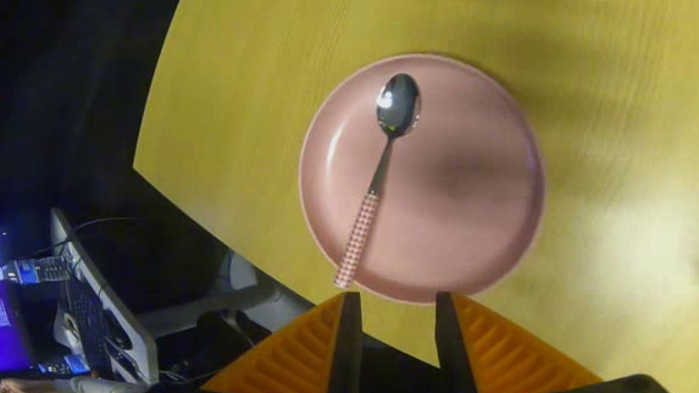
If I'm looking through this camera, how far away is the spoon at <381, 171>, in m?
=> 0.34 m
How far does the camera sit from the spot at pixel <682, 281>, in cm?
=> 21 cm
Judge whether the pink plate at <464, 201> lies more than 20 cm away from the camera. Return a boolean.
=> True
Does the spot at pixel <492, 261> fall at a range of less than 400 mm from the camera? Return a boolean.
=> True
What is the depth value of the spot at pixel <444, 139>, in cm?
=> 30 cm
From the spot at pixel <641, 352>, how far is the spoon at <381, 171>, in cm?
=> 28 cm
